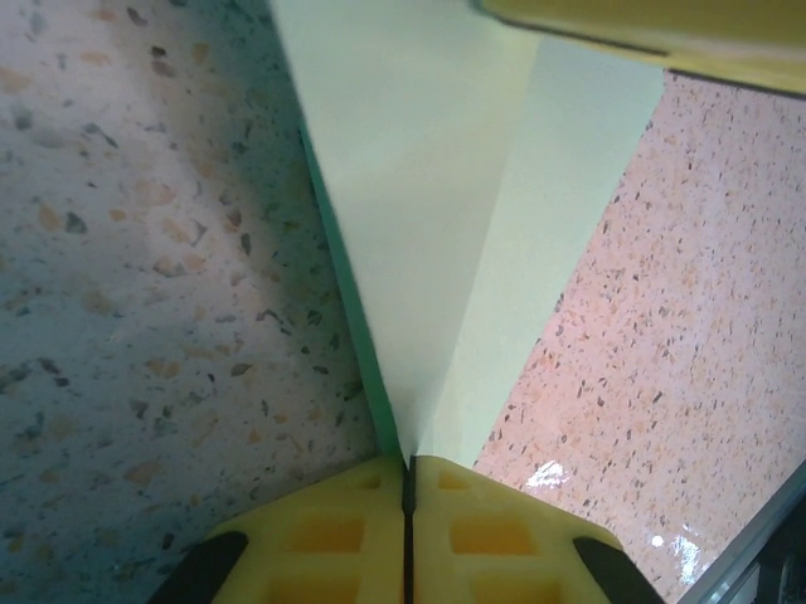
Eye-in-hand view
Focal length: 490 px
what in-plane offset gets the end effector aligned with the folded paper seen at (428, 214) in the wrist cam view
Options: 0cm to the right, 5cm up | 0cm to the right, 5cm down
0cm to the right, 5cm up
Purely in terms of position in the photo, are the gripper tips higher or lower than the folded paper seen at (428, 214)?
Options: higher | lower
lower
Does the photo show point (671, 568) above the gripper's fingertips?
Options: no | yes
no
